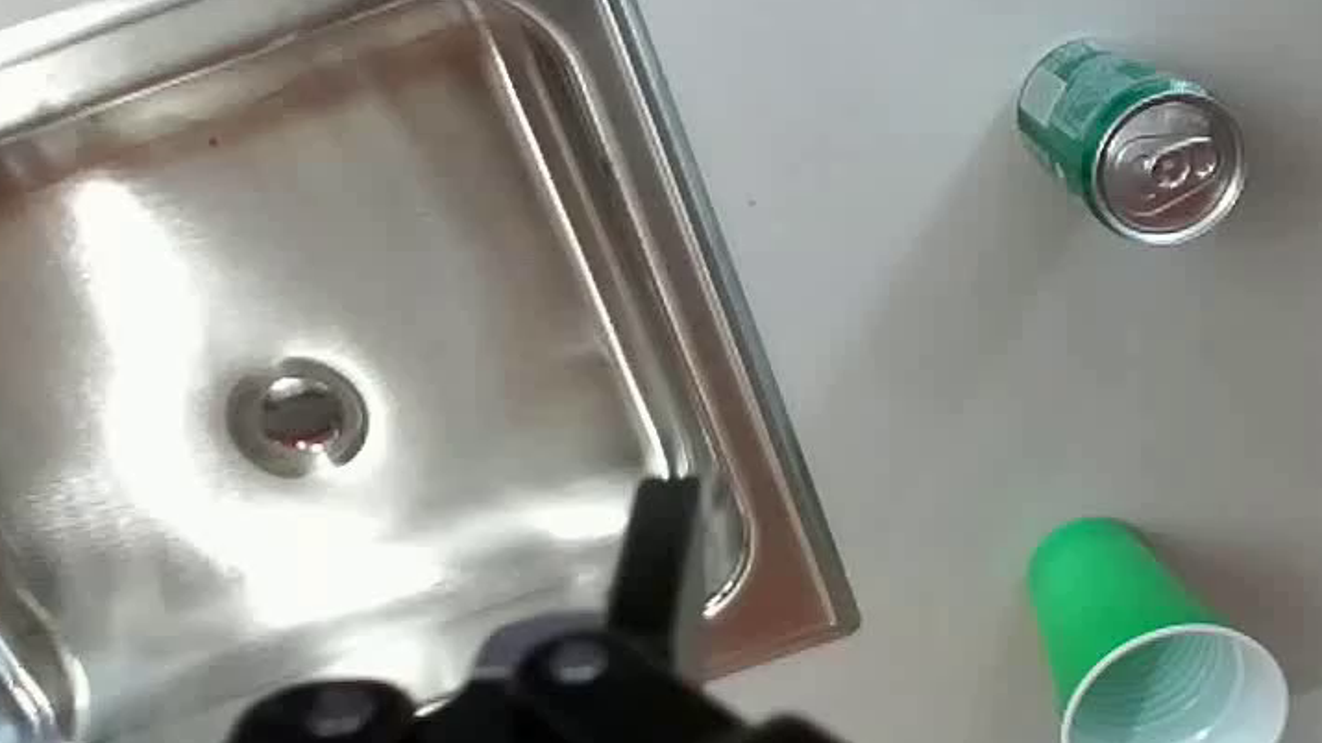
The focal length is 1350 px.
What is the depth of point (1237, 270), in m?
0.590
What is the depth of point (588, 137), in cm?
54.7
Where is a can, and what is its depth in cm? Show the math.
Pixel: (1125, 128)
Opposite edges: (1074, 195), (1190, 79)
Size in the image = √((1190 − 1074)² + (195 − 79)²) = 164 px
Physical size ≈ 5.4 cm
Depth = focal length × physical size ÷ size in the image = 1350 × 5.4 ÷ 164 = 44.5 cm
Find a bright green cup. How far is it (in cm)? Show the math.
Pixel: (1175, 701)
Opposite edges: (1054, 680), (1253, 640)
Size in the image = √((1253 − 1054)² + (680 − 640)²) = 203 px
Physical size ≈ 8.0 cm
Depth = focal length × physical size ÷ size in the image = 1350 × 8.0 ÷ 203 = 53.2 cm
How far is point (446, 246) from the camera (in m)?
0.636
